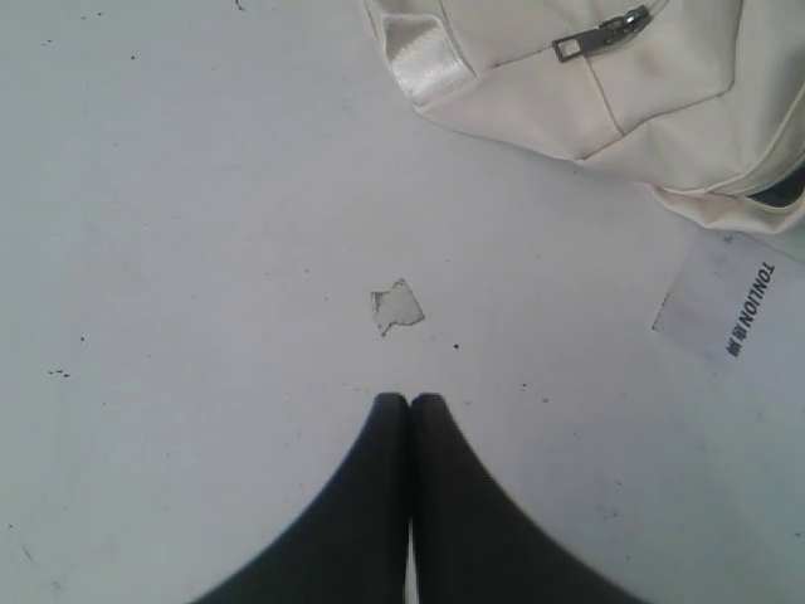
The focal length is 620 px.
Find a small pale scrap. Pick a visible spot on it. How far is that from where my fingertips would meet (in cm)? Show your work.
Where the fingertips would meet: at (409, 439), depth ~ 12.0 cm
Small pale scrap: at (399, 306), depth ~ 27.6 cm
Ahead = object depth - fingertip depth = 27.6 - 12.0 = 15.6 cm
Right of the fingertips ~ -0.2 cm
Down from the fingertips ~ -1.8 cm
Total distance = sqrt(ahead**2 + right**2 + down**2) = sqrt(15.6**2 + (-0.2)**2 + (-1.8)**2) = 15.7 cm
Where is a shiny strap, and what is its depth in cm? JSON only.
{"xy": [421, 57], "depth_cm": 29.6}
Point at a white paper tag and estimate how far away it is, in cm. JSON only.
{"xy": [730, 308], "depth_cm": 27.6}
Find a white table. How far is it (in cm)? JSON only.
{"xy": [152, 189], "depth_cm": 30.3}
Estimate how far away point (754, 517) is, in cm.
23.5
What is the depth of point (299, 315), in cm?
27.4
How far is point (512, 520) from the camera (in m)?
0.07
